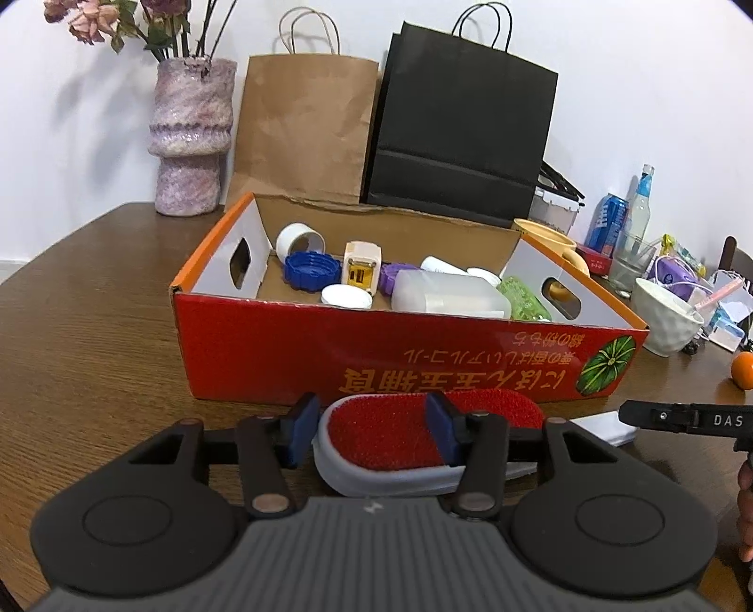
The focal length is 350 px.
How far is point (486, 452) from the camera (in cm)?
7.8
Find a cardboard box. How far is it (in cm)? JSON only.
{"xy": [257, 341], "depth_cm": 16.6}
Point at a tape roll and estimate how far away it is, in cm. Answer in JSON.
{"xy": [296, 237], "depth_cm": 33.1}
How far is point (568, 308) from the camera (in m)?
0.319
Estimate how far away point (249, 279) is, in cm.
27.8
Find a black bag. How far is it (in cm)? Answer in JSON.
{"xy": [464, 111], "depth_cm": 42.9}
